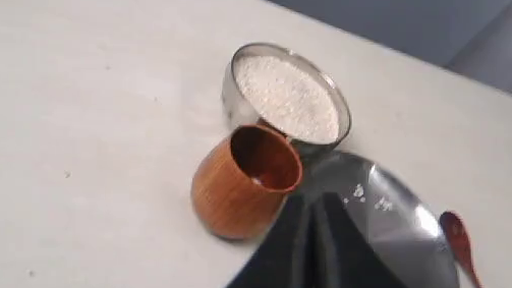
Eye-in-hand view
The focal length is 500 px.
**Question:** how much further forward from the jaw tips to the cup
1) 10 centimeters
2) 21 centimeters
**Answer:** 2

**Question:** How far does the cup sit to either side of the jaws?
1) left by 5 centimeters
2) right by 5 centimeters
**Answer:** 1

